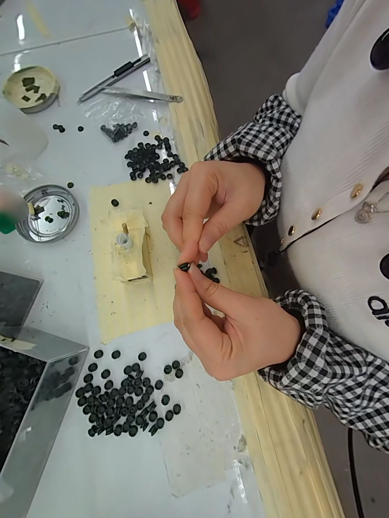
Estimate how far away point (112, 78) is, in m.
0.32
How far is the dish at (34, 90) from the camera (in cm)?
32.7
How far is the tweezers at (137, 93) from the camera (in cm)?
31.7
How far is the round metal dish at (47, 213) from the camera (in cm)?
28.0
